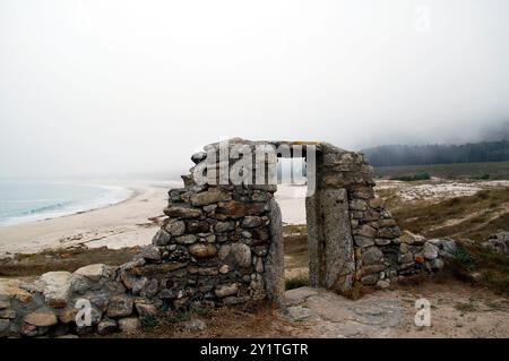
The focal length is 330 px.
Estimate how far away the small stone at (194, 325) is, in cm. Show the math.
Endpoints: (183, 325), (206, 324)
Real size ≈ 34.4 cm
Size in pixels = √((206 − 183)² + (325 − 324)²) = 23 px
Distance from the camera = focal length × real size / size in pixels = 330 × 34.4 / 23 = 493.6 cm
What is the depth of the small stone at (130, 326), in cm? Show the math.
Endpoints: (118, 325), (140, 325)
Real size ≈ 31.7 cm
Size in pixels = 140 − 118 = 22 px
Distance from the camera = focal length × real size / size in pixels = 330 × 31.7 / 22 = 475.5 cm
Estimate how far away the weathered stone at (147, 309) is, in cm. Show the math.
Endpoints: (135, 309), (156, 309)
Real size ≈ 30.5 cm
Size in pixels = 156 − 135 = 21 px
Distance from the camera = focal length × real size / size in pixels = 330 × 30.5 / 21 = 479.3 cm
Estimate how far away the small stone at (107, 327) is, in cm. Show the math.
Endpoints: (96, 326), (118, 326)
Real size ≈ 30.2 cm
Size in pixels = 118 − 96 = 22 px
Distance from the camera = focal length × real size / size in pixels = 330 × 30.2 / 22 = 453.0 cm
